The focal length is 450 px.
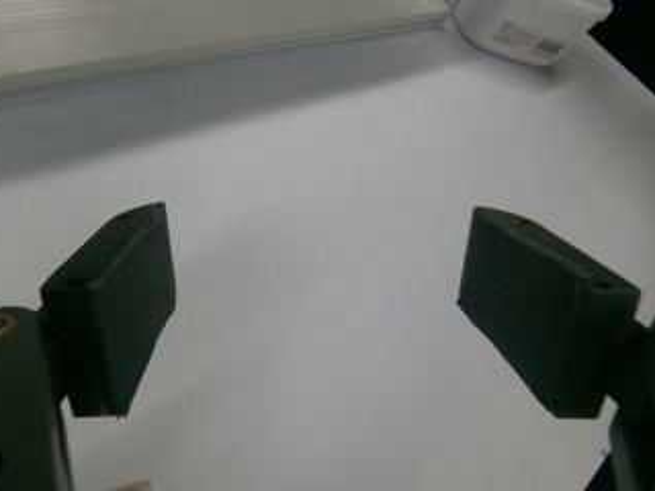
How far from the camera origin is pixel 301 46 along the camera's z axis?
0.30 meters

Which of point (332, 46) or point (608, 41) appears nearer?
point (332, 46)

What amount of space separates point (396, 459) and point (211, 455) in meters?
0.08

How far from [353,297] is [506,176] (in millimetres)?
170

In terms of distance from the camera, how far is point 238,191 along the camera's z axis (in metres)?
0.22

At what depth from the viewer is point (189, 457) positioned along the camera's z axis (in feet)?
0.50

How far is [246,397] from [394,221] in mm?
131

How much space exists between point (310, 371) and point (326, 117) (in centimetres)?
16.0

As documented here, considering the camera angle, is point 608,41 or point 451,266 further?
point 608,41

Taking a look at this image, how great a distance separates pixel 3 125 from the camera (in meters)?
0.18

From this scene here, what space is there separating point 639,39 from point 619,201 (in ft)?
0.85

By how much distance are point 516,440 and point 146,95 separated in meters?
0.25

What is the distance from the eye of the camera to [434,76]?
1.157ft

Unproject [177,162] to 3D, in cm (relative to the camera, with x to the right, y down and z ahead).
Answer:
(-7.5, -4.1, 21.5)

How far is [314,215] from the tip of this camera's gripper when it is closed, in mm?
127

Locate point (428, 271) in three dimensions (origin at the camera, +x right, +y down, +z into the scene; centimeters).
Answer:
(5.4, 1.4, 24.8)

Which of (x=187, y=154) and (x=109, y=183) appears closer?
(x=109, y=183)

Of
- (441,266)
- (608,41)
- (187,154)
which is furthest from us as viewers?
(608,41)

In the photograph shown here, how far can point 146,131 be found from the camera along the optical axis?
0.708ft

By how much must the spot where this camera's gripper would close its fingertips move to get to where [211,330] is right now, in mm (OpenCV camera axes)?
(-43, 40, 73)

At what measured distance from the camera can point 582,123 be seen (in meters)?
0.41

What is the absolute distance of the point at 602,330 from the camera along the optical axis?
80 mm

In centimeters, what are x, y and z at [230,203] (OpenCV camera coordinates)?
(-4.8, -2.1, 21.6)

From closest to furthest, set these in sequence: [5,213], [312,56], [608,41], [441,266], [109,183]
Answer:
1. [5,213]
2. [109,183]
3. [441,266]
4. [312,56]
5. [608,41]

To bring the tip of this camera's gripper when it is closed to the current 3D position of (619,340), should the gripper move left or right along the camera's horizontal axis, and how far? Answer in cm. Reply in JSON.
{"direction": "right", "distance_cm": 5.4}

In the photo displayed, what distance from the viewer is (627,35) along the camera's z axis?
51.4 centimetres

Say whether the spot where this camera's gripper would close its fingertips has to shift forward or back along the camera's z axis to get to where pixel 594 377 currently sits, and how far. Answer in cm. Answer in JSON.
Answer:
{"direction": "back", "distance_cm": 2.5}
